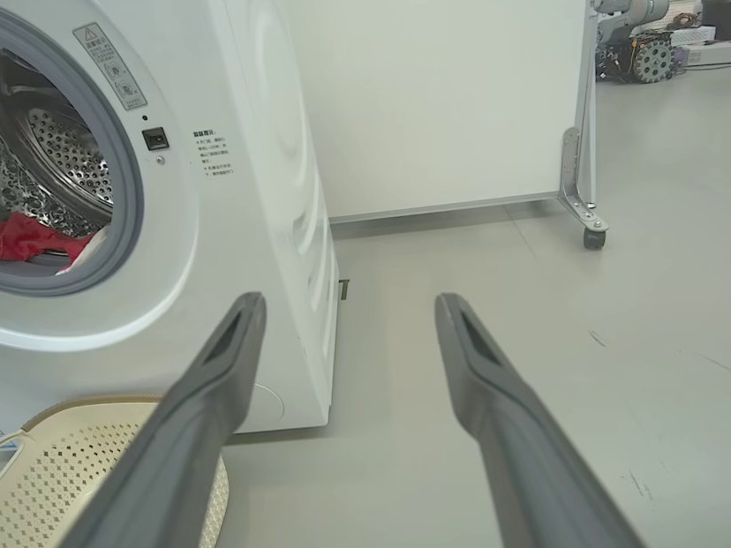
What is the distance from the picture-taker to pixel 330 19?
826mm

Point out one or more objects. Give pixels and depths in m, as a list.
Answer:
- clothes (20, 239): 0.525 m

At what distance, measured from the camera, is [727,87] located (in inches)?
73.21

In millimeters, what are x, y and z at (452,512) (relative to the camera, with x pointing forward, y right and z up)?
(508, 105, -286)

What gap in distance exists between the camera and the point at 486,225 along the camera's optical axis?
1.120 metres

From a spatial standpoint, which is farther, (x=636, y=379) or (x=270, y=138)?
(x=636, y=379)

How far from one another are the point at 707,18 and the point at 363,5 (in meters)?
2.340

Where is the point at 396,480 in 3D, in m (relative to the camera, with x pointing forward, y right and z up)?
(0.551, 0.041, -0.269)

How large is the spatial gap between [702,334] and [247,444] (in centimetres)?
73.8

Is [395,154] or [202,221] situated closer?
[202,221]

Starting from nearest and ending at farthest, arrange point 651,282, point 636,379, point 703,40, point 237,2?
point 237,2
point 636,379
point 651,282
point 703,40

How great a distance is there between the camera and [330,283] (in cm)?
82.0

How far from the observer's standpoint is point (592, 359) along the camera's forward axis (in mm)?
694

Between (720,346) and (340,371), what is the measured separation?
0.597 meters

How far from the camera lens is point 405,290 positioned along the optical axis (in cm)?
91.6

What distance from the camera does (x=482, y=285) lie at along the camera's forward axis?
35.51 inches

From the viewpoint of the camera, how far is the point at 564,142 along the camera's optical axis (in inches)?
38.52

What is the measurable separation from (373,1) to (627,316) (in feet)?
2.377
